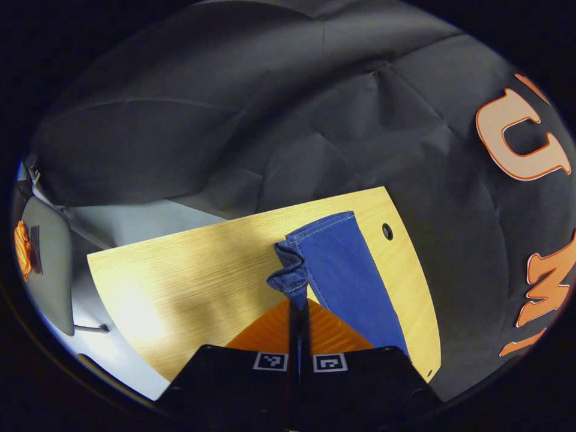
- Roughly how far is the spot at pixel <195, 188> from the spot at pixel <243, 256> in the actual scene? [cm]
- 77.3 cm
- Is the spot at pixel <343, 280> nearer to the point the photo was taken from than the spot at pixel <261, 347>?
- no
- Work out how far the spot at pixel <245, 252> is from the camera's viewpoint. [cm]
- 26.8 cm
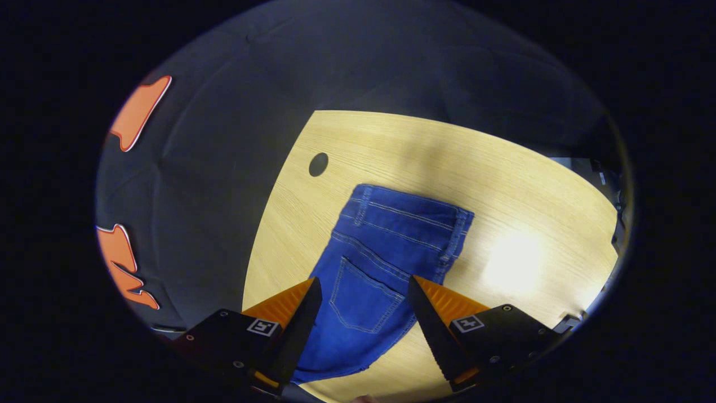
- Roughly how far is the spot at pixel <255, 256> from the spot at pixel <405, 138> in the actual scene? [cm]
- 51.6 cm
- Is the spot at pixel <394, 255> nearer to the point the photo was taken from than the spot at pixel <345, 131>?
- yes
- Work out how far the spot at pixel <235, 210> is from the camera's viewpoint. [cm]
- 38.4 cm
